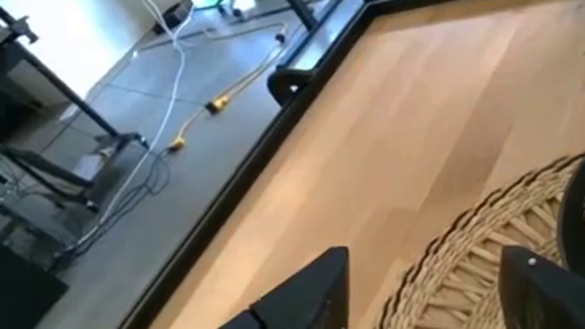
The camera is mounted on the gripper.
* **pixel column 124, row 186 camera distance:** 3.46 m.
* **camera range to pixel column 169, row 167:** 3.29 m.
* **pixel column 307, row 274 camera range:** 0.09 m.
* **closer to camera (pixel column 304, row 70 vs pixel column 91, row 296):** Pixel column 304, row 70.
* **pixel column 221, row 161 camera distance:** 2.93 m.
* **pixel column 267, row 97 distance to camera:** 3.23 m.
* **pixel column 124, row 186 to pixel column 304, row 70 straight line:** 2.99 m.
